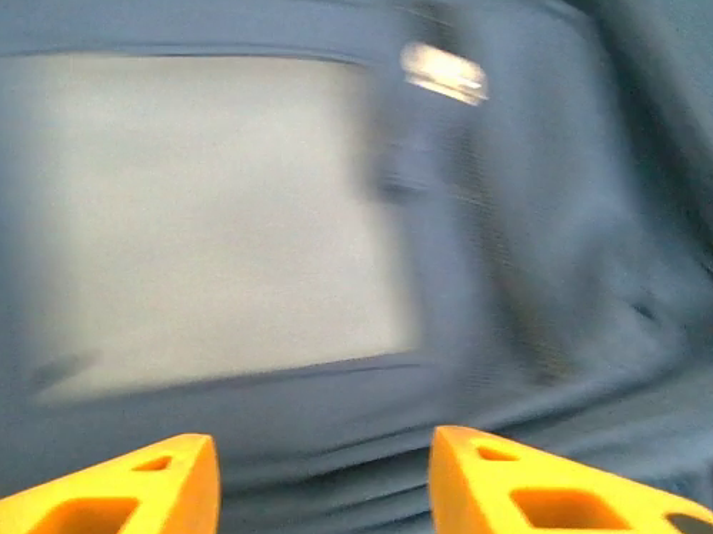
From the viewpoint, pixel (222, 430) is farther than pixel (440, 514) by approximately 103 millimetres.
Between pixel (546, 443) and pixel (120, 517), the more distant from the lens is pixel (546, 443).
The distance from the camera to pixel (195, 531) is 82 millimetres.
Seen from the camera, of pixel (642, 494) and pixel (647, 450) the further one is pixel (647, 450).
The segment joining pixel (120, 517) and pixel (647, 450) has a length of 236 millimetres.
